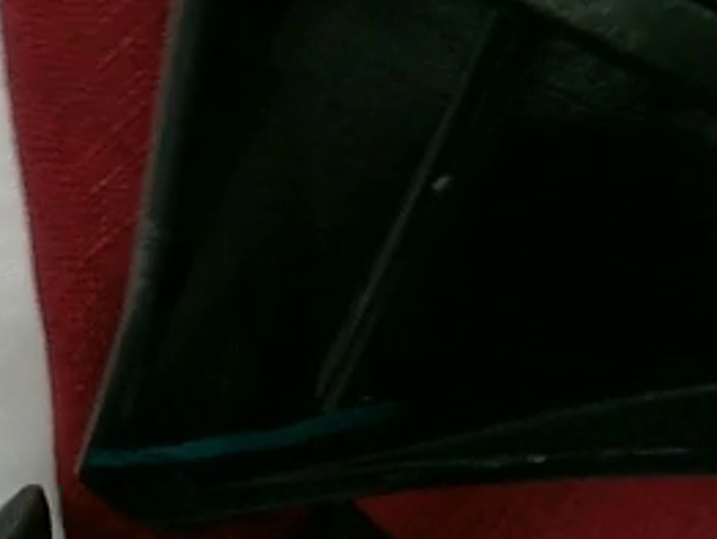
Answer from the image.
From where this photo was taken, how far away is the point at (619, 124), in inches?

The point at (619, 124) sits about 3.4 inches away.

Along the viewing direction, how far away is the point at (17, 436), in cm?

The depth is 14.5 centimeters.

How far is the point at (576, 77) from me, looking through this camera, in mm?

I'd estimate 86 millimeters.

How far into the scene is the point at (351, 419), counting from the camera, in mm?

I'd say 110 millimeters.

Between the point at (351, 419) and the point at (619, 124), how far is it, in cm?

Straight line: 4.1 centimeters.

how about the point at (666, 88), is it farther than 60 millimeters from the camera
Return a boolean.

True

